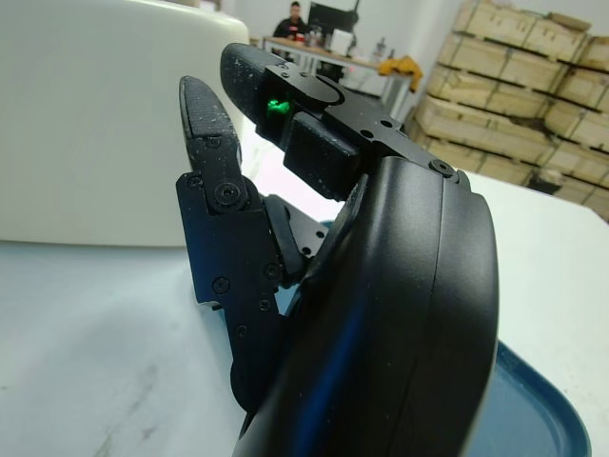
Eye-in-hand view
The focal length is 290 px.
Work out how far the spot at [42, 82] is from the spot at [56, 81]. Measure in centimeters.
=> 0.8 cm.
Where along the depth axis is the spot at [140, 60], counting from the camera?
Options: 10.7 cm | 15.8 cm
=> 15.8 cm
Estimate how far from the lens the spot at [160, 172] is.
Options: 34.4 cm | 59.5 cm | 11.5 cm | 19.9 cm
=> 19.9 cm
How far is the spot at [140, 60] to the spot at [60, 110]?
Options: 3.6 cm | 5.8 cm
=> 5.8 cm
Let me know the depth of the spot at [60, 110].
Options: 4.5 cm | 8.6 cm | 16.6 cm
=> 16.6 cm
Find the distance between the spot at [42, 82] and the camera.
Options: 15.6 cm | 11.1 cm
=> 15.6 cm
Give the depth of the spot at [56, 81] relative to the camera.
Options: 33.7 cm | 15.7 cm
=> 15.7 cm
